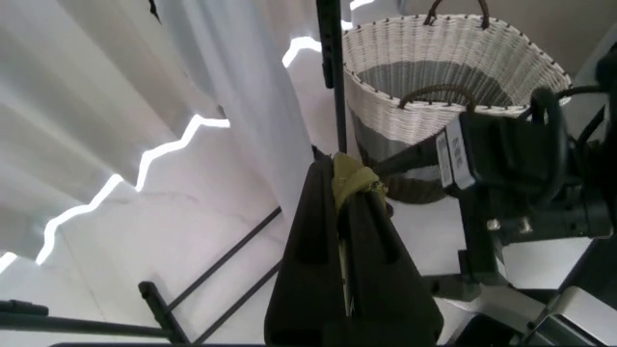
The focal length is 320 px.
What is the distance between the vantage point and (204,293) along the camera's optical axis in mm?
979

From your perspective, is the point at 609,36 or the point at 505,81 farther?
the point at 609,36

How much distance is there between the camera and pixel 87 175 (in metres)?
1.129

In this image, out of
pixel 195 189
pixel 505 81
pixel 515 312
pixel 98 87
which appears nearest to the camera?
pixel 515 312

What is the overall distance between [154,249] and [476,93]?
1.145m

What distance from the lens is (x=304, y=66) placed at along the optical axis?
1.401 meters

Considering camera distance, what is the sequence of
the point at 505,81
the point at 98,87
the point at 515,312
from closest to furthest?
1. the point at 515,312
2. the point at 505,81
3. the point at 98,87

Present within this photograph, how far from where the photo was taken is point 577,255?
86.3 cm

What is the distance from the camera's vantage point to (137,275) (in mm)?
1039

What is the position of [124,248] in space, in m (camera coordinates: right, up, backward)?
(-0.631, -0.250, -1.093)

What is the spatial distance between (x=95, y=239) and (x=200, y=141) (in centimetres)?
51.7

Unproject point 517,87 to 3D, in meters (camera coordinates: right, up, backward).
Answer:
(0.533, 0.226, -0.782)

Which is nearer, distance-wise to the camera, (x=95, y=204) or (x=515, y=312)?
(x=515, y=312)

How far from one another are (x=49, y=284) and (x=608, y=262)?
4.807 ft

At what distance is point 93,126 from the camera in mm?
1036

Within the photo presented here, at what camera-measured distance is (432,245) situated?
37.43 inches

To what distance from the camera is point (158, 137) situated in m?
1.245

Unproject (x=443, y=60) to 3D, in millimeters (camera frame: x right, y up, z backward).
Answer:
(399, 336, -898)

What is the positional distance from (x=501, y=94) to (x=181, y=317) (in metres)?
1.122

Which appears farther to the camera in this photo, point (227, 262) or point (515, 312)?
point (227, 262)

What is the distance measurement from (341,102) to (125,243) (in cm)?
89.7

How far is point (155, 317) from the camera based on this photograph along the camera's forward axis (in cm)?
92.7

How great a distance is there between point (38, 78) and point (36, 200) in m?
0.438
